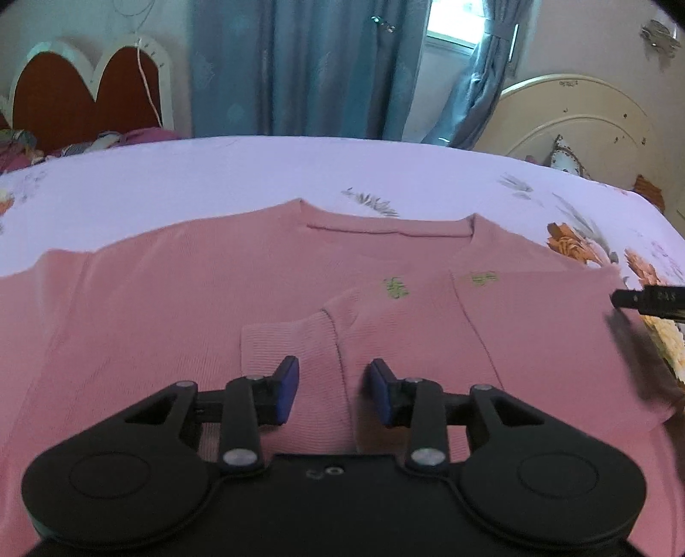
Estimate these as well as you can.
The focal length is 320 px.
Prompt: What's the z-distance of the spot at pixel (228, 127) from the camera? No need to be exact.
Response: 42 inches.

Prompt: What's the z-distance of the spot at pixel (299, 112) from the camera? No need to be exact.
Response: 42 inches.

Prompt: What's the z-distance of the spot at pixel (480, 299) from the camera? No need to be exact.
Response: 8 inches.

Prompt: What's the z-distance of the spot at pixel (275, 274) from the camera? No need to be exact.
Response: 8 inches.

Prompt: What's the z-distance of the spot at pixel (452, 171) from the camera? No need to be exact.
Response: 15 inches.

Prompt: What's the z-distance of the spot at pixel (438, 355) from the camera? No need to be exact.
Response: 7 inches.

